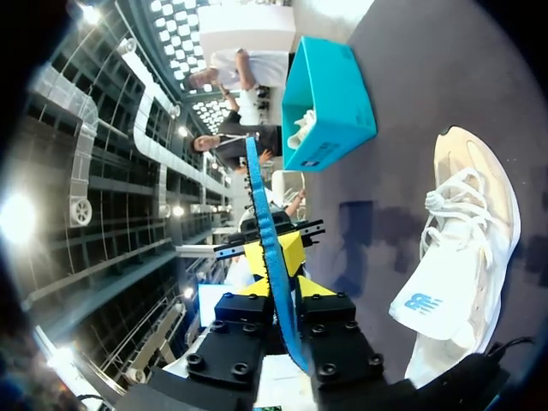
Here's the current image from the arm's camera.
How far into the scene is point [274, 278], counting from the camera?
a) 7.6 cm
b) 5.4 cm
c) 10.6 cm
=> a
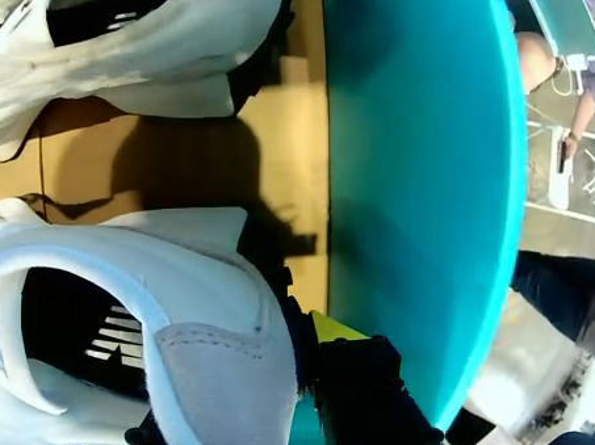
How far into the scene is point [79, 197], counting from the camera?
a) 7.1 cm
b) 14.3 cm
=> b
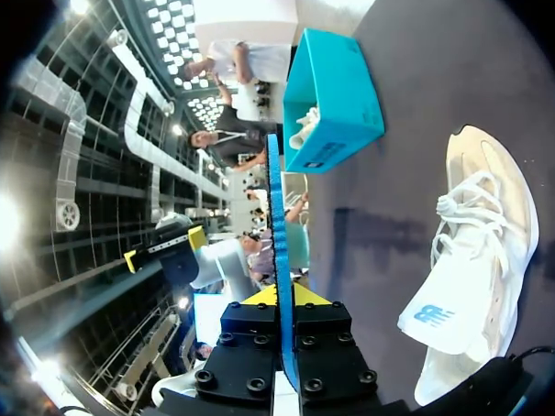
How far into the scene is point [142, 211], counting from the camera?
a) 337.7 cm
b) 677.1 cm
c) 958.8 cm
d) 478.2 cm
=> d
